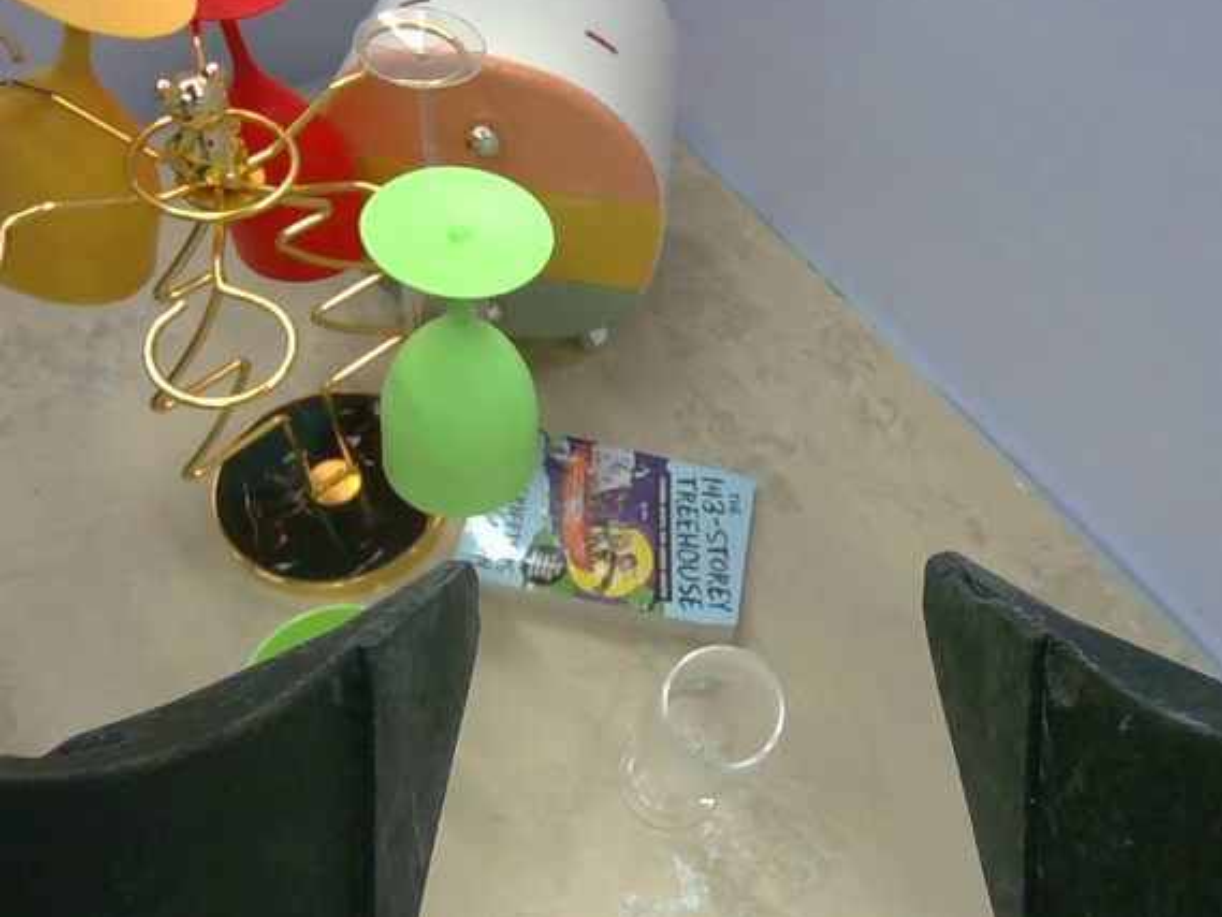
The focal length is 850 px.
(1) Does sliding the disc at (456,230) across to the book bring it closer to the camera or take it farther from the camera?
(A) farther (B) closer
Solution: (A)
(2) Compared to the book, is the disc down or up on screen?
(A) up (B) down
Solution: (A)
(3) If the fingers spread to 3 cm, is the disc too wide for them?
(A) Yes (B) No
Solution: (A)
